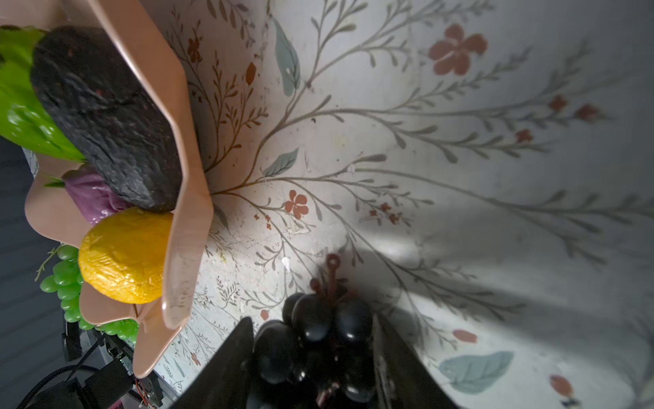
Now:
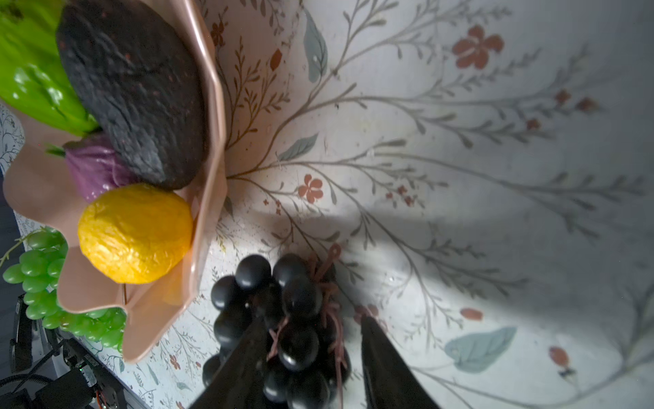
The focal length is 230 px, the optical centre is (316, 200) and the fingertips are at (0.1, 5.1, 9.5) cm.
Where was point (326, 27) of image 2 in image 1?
[295, 36]
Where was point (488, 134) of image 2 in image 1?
[473, 148]
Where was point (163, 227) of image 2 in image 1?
[156, 251]
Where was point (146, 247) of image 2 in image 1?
[140, 273]
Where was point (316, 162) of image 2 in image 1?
[299, 177]
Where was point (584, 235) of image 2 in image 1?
[586, 260]
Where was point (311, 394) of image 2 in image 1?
out of view
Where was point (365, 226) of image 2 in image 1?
[352, 243]
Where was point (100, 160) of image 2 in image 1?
[96, 188]
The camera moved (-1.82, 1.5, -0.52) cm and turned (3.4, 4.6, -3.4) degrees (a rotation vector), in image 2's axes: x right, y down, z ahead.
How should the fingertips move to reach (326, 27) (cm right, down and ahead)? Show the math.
Match in image 1: (295, 36)
Lens distortion: small
Corrected for the turn = (295, 36) rotated by (-3.4, -4.6, 3.4) degrees = (287, 53)
Disparity in x = 287 - 326 = -39 px
Pixels from centre = 287 - 316 = -29 px
Depth = (focal length × move right - pixels from centre × move ahead) / disparity = (230 × (-1.82) - (-29) × (-0.52)) / (-39) = (-418.6 - 15.08) / (-39) = -433.68 / (-39) = 11.1 cm
Right of the camera ≈ 0.5 cm
Down from the camera ≈ -7.8 cm
From the fingertips = (right, down, depth) - fingertips = (0.5, -7.8, 11.1) - (0.1, 5.1, 9.5) = (0.4, -12.9, 1.6) cm
If I closed now, would that point be between the fingertips? no
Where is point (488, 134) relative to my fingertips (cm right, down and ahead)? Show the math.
Match in image 1: (473, 148)
Lens distortion: small
Corrected for the turn = (473, 148) rotated by (-3.4, -4.6, 3.4) degrees = (448, 173)
Disparity in x = 448 - 488 = -40 px
Pixels from centre = 448 - 316 = 132 px
Depth = (focal length × move right - pixels from centre × move ahead) / disparity = (230 × (-1.82) - 132 × (-0.52)) / (-40) = (-418.6 - (-68.64)) / (-40) = -349.96 / (-40) = 8.7 cm
Right of the camera = (x - centre x) × depth / focal length = (488 - 316) × 8.7 / 230 = 6.5 cm
Down from the camera = (y - centre y) × depth / focal length = (134 - 200) × 8.7 / 230 = -2.5 cm
From the fingertips = (right, down, depth) - fingertips = (6.5, -2.5, 8.7) - (0.1, 5.1, 9.5) = (6.4, -7.6, -0.8) cm
If I closed now, would that point be between the fingertips? no
